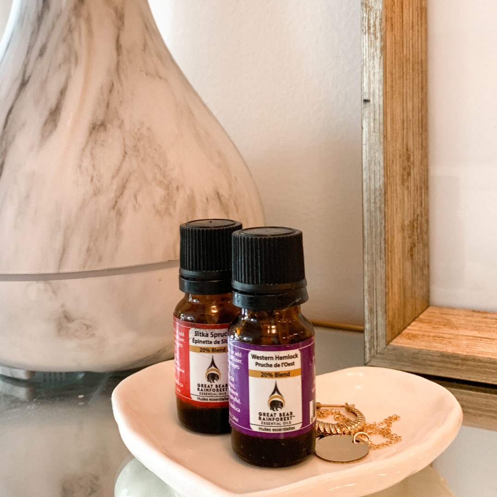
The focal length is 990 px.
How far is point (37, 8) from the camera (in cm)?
38.7
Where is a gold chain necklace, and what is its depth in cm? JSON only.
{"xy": [368, 427], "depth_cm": 31.4}
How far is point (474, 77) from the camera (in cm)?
41.5
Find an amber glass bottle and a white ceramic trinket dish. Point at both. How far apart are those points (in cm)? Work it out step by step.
Amber glass bottle: at (271, 350), depth ≈ 28.4 cm
White ceramic trinket dish: at (301, 481), depth ≈ 27.5 cm
Difference in the image plane ≈ 3.5 cm
Depth difference = 28.4 - 27.5 = 0.9 cm
Total distance = √(difference in the image plane² + depth difference²) = √(3.5² + 0.9²) = 3.6 cm
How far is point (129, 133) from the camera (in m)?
0.370
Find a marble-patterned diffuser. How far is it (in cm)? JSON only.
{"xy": [73, 156], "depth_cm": 35.9}
